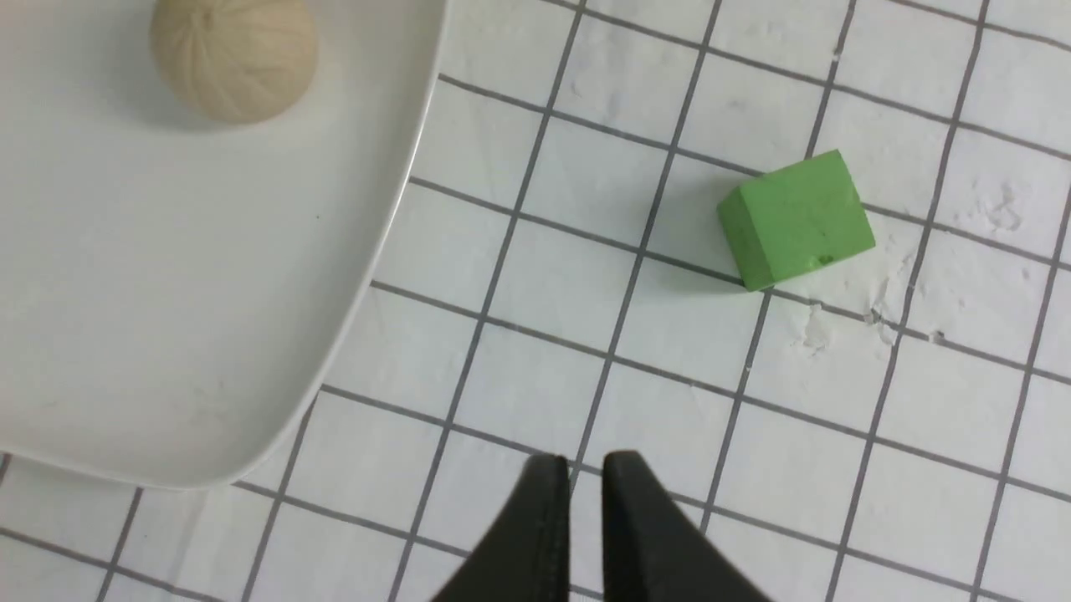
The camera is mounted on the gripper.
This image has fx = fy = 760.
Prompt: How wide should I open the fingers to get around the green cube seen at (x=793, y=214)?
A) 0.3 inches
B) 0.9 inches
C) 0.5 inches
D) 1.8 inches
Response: D

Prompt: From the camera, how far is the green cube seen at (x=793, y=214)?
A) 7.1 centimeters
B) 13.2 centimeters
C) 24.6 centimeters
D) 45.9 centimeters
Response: C

